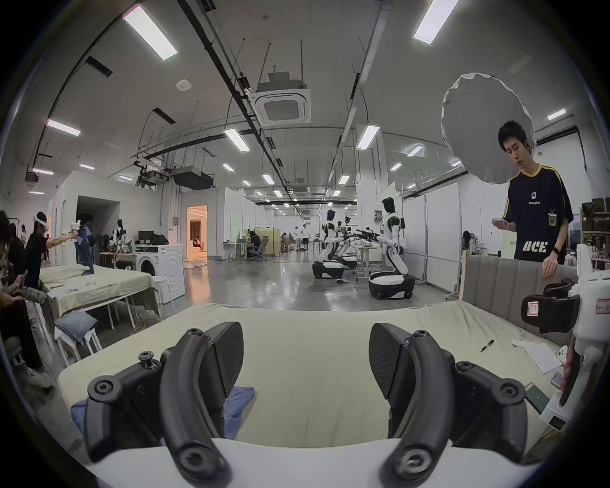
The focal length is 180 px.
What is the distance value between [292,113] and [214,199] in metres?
5.367

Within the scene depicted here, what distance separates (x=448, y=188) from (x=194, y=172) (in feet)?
23.882

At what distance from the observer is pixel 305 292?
3.082 metres

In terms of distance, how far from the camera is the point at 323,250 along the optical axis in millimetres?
4108

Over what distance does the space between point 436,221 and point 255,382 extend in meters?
3.504

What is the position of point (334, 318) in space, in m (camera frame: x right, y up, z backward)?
(0.168, -0.429, -0.990)

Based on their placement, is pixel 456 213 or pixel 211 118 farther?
pixel 211 118

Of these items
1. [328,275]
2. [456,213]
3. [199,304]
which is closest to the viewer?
[199,304]

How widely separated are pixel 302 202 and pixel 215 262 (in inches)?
181.80

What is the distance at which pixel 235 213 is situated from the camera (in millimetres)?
7732

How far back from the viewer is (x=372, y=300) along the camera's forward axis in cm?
251.9

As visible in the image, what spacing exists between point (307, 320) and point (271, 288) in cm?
250.9

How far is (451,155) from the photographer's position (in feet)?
20.197

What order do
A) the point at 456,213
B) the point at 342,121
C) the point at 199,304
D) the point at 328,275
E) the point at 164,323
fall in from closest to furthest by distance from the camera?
1. the point at 164,323
2. the point at 199,304
3. the point at 456,213
4. the point at 328,275
5. the point at 342,121

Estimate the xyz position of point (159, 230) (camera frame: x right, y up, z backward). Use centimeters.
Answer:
(-609.2, 62.2, -592.1)

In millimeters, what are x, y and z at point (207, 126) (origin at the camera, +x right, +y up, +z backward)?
(-3357, 4088, -4759)

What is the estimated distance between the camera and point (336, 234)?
407.8cm

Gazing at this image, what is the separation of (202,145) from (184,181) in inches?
84.39

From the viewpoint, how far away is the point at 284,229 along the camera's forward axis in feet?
26.520

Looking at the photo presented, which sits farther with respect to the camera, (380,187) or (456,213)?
(380,187)

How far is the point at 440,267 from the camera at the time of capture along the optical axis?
2.612m

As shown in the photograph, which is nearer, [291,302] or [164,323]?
[164,323]

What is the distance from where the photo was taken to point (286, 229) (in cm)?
808.1
